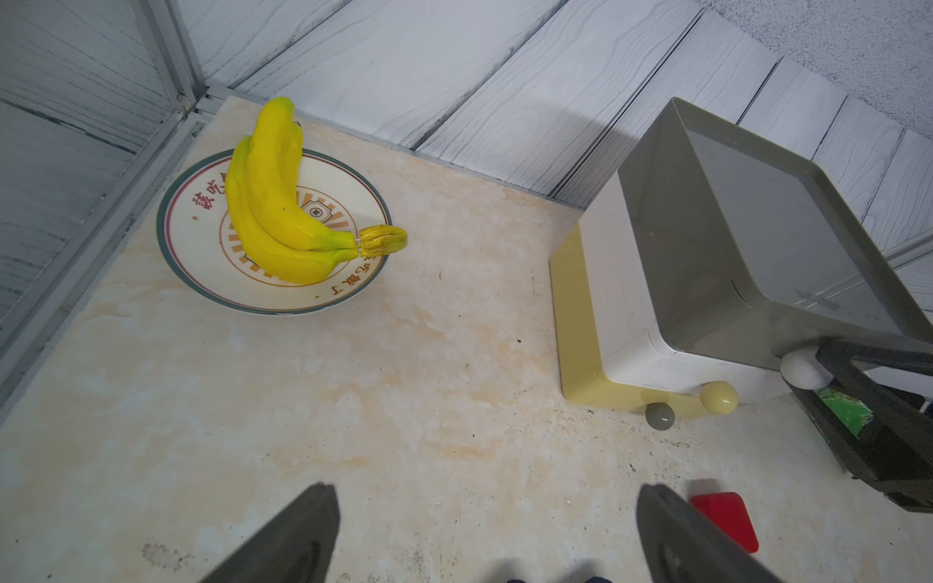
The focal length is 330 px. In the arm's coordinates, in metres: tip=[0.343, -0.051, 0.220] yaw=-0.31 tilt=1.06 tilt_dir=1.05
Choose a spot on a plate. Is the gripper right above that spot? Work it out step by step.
Plate: pixel (202, 282)
Where the gripper would land: (389, 514)
Offset right in the picture ≈ -0.178 m
Offset up in the picture ≈ 0.155 m
Picture right, in the arm's axes = (cos(yaw), sin(yaw)) = (cos(-0.31), sin(-0.31)) = (0.952, -0.305)
Picture up, in the arm's axes = (-sin(yaw), cos(yaw)) = (0.305, 0.952)
Move = offset right · picture right + offset up · picture up = -0.178 · (0.952, -0.305) + 0.155 · (0.305, 0.952) = (-0.122, 0.202) m
New position = tip + move = (0.343, -0.051) + (-0.122, 0.202) = (0.221, 0.151) m
Distance to move = √((-0.122)² + 0.202²) = 0.236 m
Lined up (within 0.02 m)? 0.236 ≥ 0.02, so no
